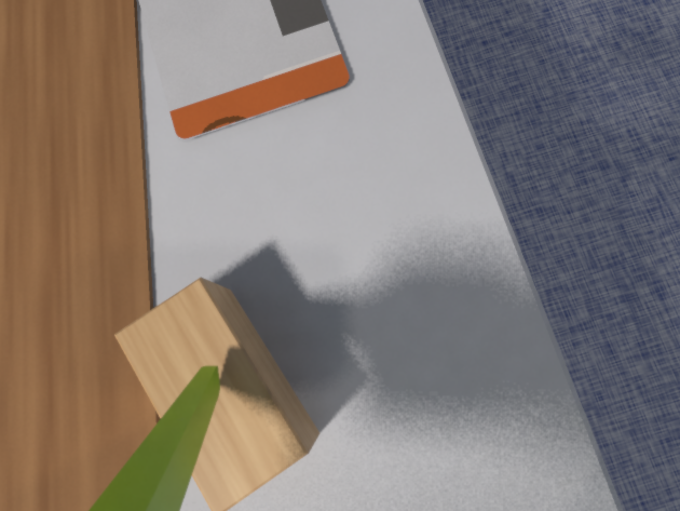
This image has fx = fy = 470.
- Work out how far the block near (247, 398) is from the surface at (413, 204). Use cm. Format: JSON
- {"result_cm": 6.9}
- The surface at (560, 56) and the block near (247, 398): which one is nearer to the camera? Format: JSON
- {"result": "block near (247, 398)"}
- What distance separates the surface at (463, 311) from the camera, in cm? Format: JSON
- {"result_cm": 12.6}
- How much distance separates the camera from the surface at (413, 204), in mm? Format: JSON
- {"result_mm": 133}
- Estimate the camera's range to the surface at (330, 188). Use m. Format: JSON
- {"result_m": 0.135}
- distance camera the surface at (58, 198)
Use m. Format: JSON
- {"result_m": 0.137}
